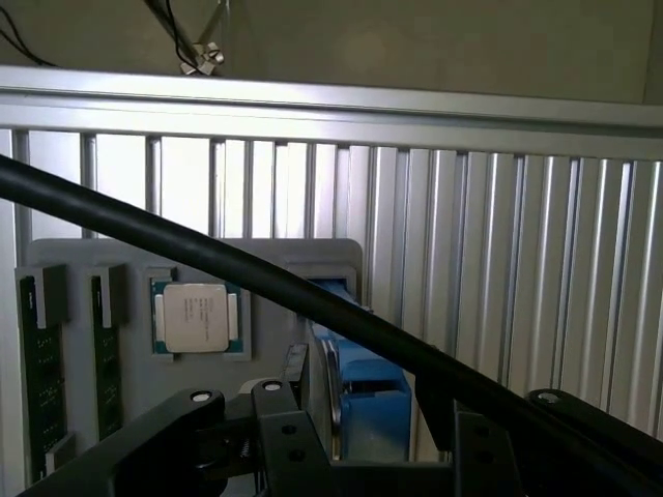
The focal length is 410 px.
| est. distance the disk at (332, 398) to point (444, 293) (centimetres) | 17.8 |
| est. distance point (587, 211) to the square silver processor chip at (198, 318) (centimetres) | 27.2 |
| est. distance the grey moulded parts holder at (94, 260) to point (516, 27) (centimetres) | 125.6 |
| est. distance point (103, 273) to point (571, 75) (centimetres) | 131.2 |
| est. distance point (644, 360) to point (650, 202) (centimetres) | 11.6 |
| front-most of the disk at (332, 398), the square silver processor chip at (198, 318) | disk |
